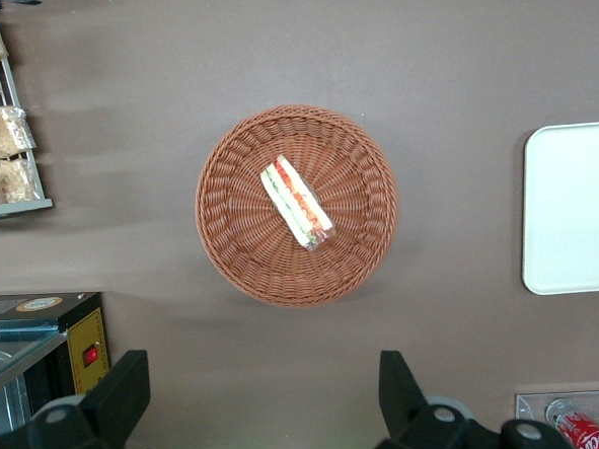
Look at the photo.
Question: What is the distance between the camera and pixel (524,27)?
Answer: It's roughly 58.3 centimetres from the lens.

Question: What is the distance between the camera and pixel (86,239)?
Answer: It's roughly 64.0 centimetres from the lens.

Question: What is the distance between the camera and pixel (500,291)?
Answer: It's roughly 64.3 centimetres from the lens.

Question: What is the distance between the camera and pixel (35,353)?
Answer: It's roughly 48.7 centimetres from the lens.

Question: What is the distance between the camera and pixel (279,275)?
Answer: It's roughly 62.5 centimetres from the lens.

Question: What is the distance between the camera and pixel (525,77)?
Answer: It's roughly 59.4 centimetres from the lens.

